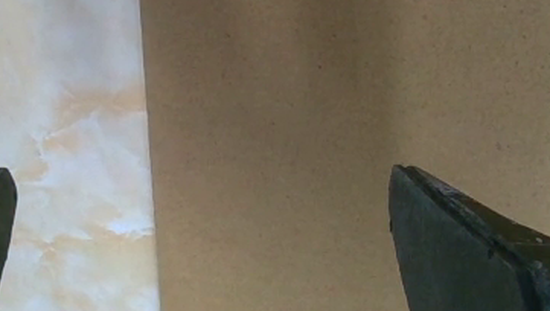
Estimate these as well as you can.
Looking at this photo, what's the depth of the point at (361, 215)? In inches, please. 7.5
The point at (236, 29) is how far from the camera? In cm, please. 17.3
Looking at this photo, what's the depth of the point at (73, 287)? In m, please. 0.233
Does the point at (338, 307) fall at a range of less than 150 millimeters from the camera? No
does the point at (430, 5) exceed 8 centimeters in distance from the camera Yes
